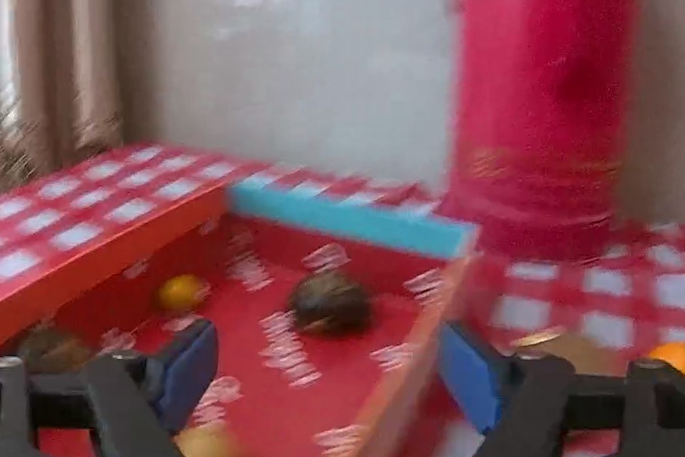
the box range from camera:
33 cm
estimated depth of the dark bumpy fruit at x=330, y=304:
29 cm
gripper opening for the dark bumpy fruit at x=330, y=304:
5 cm
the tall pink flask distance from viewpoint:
33 cm
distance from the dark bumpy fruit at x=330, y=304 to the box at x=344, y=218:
6 cm
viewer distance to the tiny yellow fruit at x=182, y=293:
30 cm
